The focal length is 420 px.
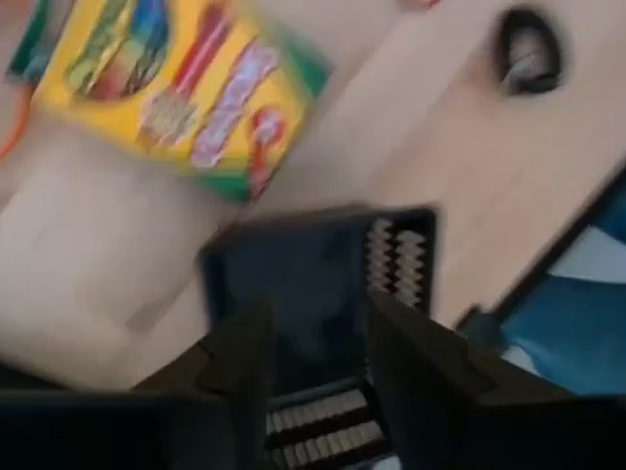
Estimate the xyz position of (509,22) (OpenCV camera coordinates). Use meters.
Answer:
(0.104, -0.112, 0.231)

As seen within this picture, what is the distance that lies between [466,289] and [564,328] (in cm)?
9.1

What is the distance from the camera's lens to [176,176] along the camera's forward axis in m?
0.202

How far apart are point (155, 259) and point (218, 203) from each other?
0.143 feet

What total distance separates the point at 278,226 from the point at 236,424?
6.52 inches

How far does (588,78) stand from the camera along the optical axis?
0.266 meters

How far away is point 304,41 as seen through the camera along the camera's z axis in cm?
20.0

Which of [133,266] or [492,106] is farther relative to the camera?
[492,106]

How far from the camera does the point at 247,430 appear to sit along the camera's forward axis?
0.073 meters

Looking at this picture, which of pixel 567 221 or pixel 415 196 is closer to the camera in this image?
pixel 415 196

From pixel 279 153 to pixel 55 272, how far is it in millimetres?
124

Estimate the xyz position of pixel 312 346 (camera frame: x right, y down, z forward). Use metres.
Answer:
(-0.001, 0.069, 0.262)

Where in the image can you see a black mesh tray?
(313,280)

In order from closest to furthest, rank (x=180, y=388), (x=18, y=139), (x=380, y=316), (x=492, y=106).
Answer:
1. (x=180, y=388)
2. (x=380, y=316)
3. (x=18, y=139)
4. (x=492, y=106)

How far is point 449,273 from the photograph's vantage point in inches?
11.23

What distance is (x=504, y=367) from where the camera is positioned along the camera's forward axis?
6.7cm

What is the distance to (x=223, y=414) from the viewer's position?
0.187 feet

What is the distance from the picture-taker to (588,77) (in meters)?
0.266
